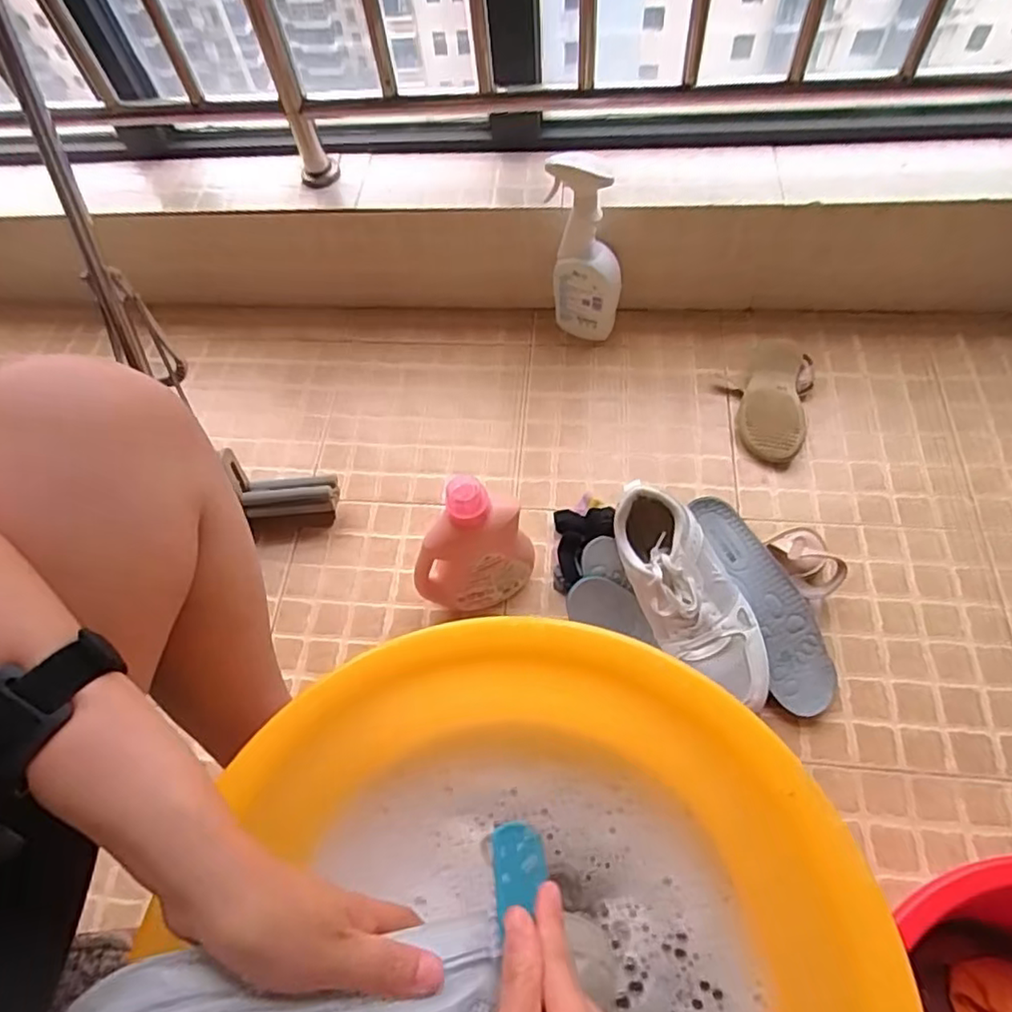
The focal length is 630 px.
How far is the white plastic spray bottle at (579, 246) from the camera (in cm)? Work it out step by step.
Edge pixels: (578, 155), (591, 341)
True size ≈ 26.5 cm
Size in pixels = √((591 - 578)² + (341 - 155)²) = 186 px
Depth = focal length · true size / size in pixels = 630 · 26.5 / 186 = 89.8 cm
